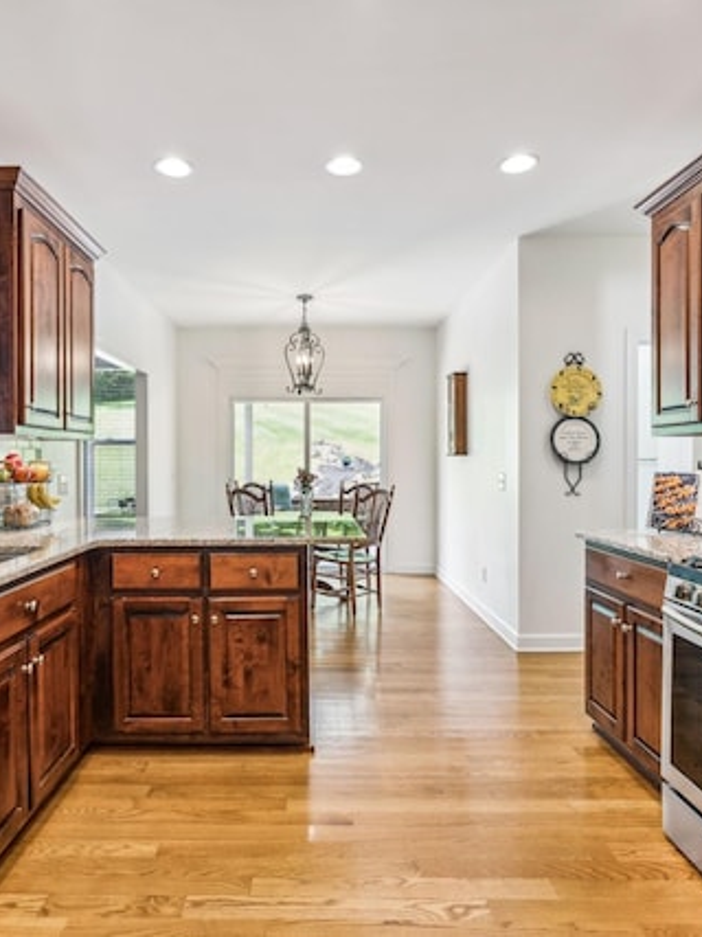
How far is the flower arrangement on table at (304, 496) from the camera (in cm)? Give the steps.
Opposite edges: (305, 467), (303, 519)
Actual size ≈ 29.6 cm
Apparent size = sqrt((305 - 303)^2 + (519 - 467)^2) = 52 px
Focal length ≈ 700 px
Distance = focal length * actual size / apparent size = 700 * 29.6 / 52 = 398.5 cm
